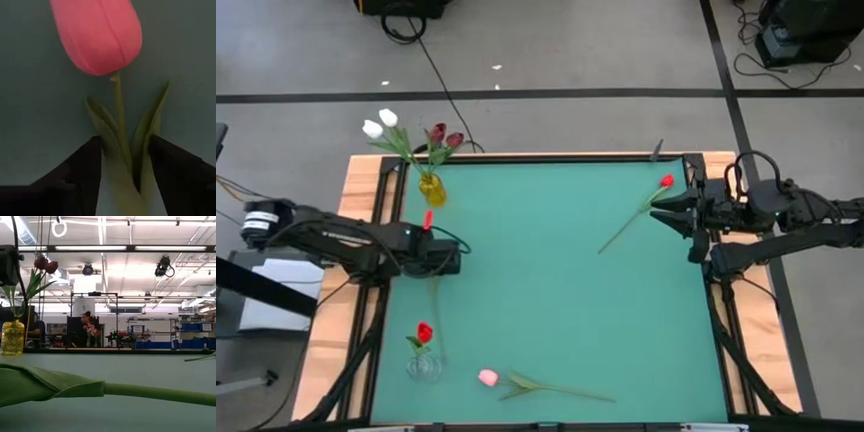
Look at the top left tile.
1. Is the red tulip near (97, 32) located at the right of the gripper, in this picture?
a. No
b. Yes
a
